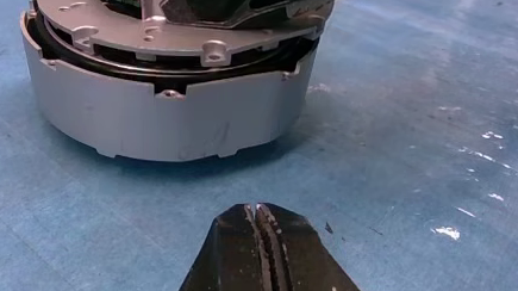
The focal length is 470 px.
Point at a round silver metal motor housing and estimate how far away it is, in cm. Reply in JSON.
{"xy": [135, 85], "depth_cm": 12.1}
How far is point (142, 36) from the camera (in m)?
0.122
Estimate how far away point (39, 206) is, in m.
0.129
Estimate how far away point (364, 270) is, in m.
0.121
